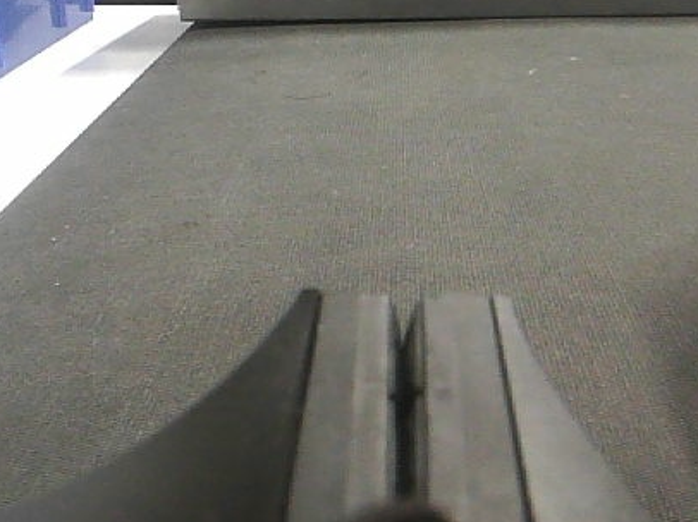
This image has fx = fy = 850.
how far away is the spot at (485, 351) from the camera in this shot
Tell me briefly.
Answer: Close to 0.099 m.
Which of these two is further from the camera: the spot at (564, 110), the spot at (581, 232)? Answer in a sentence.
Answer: The spot at (564, 110) is the more distant one.
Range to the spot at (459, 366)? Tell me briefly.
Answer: Around 0.096 m.
